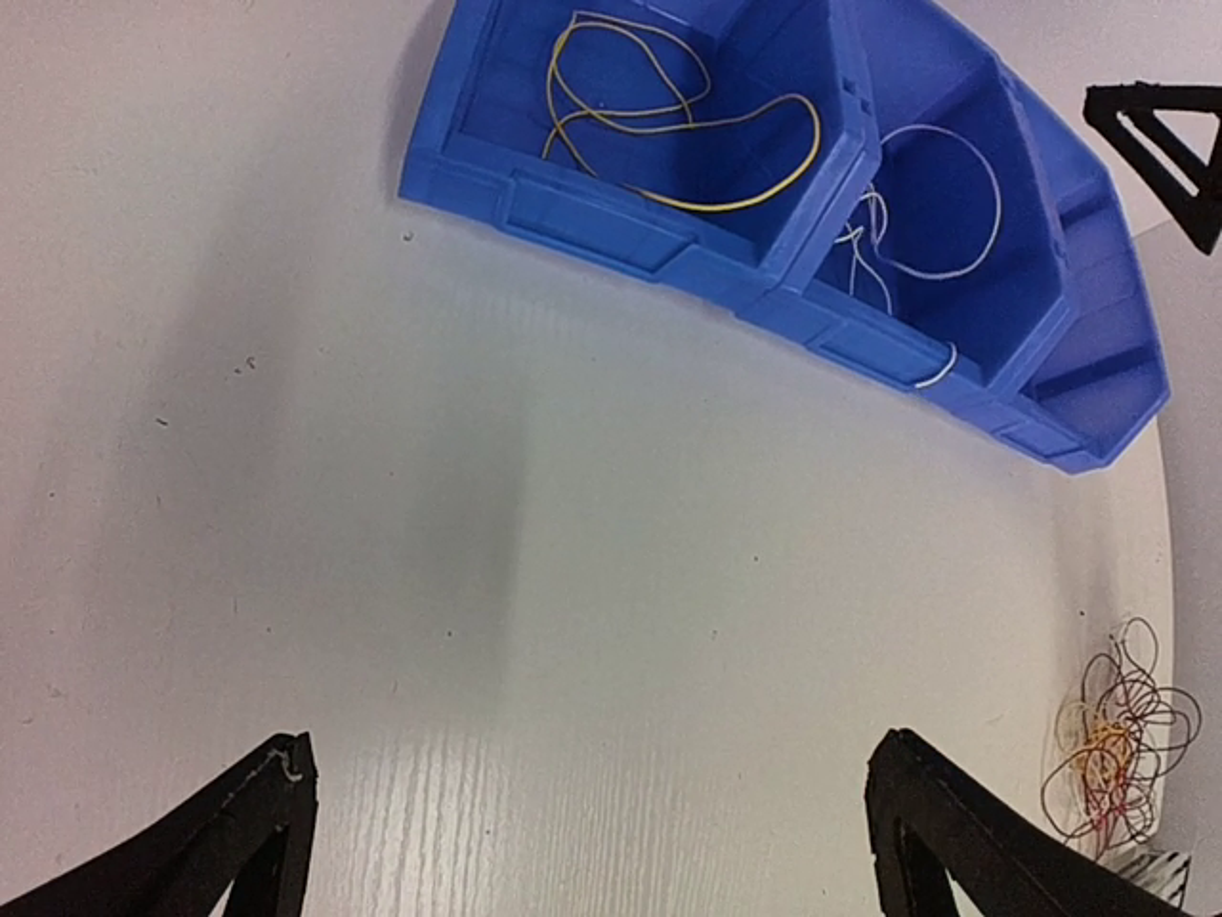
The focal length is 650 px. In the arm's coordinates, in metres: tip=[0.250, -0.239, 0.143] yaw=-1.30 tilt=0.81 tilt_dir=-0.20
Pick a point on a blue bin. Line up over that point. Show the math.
Blue bin: at (472, 163)
Where the gripper would land: (420, 688)
Gap right in the image ≈ -0.006 m, ignoring height (the point only appears right of the landing spot because of the viewpoint)
Gap up in the image ≈ 0.178 m
Image right, in the arm's axes = (cos(yaw), sin(yaw)) = (cos(-1.30), sin(-1.30)) = (0.267, -0.964)
Image up, in the arm's axes = (-sin(yaw), cos(yaw)) = (0.964, 0.267)
Move = gap right * image right + gap up * image up = -0.006 * (0.267, -0.964) + 0.178 * (0.964, 0.267) = (0.170, 0.053) m
Target = tip + move = (0.250, -0.239) + (0.170, 0.053) = (0.420, -0.186) m
Distance to move = sqrt(0.170^2 + 0.053^2) = 0.178 m
Already lined up (within 0.02 m)? 0.178 >= 0.02, so no
